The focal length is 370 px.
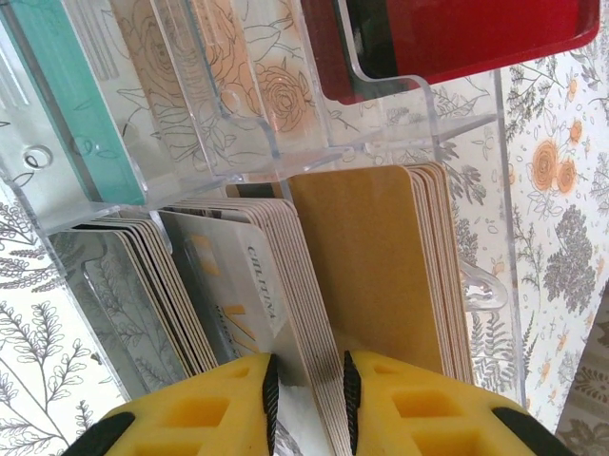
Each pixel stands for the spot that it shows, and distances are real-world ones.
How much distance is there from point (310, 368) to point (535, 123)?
0.913 ft

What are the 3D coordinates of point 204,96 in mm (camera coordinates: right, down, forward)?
(-40, -50, 142)

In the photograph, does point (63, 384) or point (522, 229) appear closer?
point (63, 384)

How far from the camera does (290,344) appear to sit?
0.088 metres

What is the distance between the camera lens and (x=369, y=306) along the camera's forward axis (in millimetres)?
99

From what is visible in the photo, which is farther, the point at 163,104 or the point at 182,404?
the point at 163,104

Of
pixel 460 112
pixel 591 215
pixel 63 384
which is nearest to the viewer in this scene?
pixel 63 384

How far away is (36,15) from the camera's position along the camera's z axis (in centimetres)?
11.1

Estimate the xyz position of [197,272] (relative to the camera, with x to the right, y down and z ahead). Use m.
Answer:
(-0.034, 0.014, 0.114)

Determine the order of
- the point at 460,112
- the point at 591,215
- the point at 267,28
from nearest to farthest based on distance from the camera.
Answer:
the point at 267,28 < the point at 460,112 < the point at 591,215

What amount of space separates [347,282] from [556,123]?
0.288m

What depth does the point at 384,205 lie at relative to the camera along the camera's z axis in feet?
0.281

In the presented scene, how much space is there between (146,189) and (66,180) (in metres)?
0.025

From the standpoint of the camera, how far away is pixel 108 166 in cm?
12.8

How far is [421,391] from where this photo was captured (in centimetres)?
7.0

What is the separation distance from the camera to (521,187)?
28.1 centimetres

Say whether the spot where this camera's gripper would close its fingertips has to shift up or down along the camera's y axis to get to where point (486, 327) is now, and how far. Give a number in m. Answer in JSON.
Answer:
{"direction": "down", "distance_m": 0.040}

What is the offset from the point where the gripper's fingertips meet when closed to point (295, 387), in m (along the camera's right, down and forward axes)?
(-0.004, 0.005, 0.002)

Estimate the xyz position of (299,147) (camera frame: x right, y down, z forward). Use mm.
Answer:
(-4, -36, 169)

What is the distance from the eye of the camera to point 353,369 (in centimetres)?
7.9

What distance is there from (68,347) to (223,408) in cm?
9.1

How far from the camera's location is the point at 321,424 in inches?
3.71

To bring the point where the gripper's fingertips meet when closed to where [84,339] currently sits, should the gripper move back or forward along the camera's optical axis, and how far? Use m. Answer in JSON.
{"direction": "forward", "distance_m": 0.038}

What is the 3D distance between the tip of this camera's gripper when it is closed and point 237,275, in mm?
30

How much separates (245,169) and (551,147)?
267 millimetres

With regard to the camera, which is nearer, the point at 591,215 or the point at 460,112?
the point at 460,112
